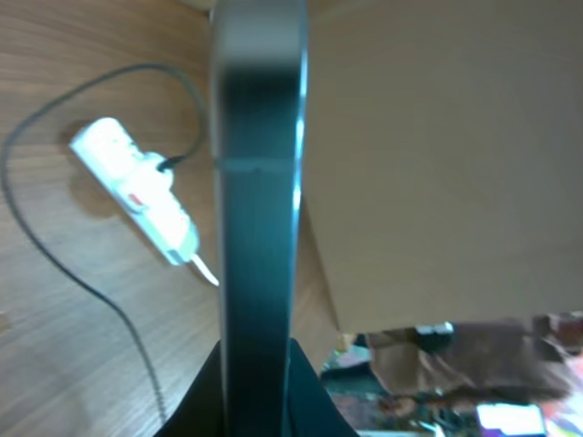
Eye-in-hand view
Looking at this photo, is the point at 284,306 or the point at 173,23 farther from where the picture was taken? The point at 173,23.
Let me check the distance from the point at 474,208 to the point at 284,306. 0.901 m.
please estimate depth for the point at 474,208 0.871 m.
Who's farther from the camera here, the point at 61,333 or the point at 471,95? The point at 471,95.
